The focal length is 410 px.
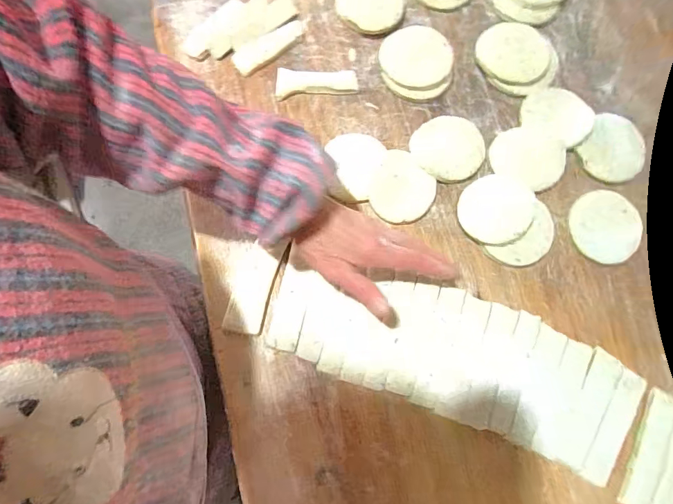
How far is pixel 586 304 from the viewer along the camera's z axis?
0.418 meters

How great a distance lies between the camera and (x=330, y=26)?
491mm

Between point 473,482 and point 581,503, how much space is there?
0.100m

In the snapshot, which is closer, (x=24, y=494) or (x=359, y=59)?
(x=24, y=494)

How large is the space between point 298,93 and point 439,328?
0.305 m

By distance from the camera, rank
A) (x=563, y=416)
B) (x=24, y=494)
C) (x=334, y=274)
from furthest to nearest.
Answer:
1. (x=563, y=416)
2. (x=334, y=274)
3. (x=24, y=494)

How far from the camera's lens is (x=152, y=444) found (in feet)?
0.810

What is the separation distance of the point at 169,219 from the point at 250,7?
30.9 cm

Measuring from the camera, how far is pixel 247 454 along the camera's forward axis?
1.253 feet

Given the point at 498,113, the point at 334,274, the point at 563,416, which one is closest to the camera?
the point at 334,274

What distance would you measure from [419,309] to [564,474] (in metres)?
0.204

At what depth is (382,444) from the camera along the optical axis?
387mm

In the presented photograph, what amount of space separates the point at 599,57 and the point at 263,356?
1.693ft

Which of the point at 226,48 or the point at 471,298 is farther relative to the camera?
the point at 226,48

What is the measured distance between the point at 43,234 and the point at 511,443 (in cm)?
40.7

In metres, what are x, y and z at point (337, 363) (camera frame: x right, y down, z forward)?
(0.001, 0.108, 0.394)

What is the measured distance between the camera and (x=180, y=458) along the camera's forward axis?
26.8 centimetres

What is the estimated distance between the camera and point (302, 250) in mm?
346

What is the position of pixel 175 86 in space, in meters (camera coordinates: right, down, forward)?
(-0.114, -0.117, 0.289)

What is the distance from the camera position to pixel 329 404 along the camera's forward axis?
393mm

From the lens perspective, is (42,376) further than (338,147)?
No

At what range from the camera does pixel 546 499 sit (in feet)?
1.248

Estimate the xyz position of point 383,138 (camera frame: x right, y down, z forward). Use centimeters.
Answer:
(5.3, -12.7, 45.9)
